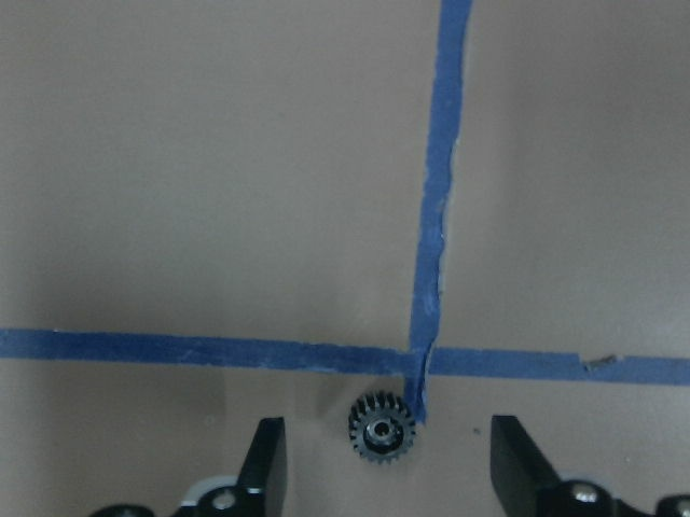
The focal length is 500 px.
Give me the width of the bearing gear, please. Use centimetres. Digits only.
2
